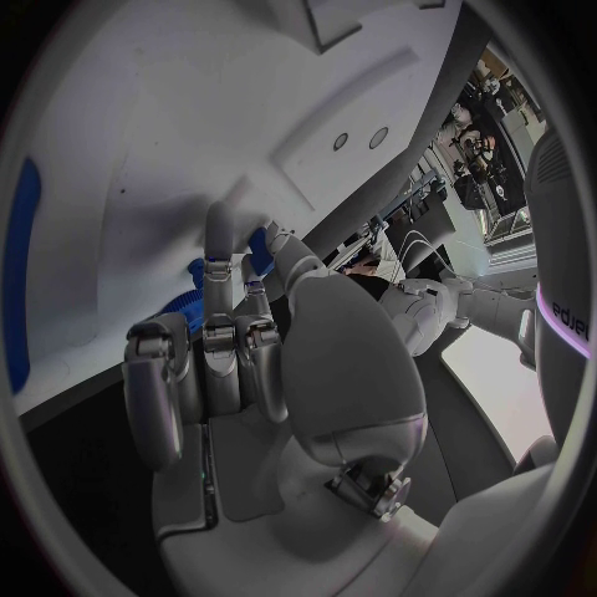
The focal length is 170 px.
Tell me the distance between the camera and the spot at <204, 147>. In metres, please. 0.05
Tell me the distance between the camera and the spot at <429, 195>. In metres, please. 0.98
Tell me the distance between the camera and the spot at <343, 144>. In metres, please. 0.10
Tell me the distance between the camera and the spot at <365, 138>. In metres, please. 0.10
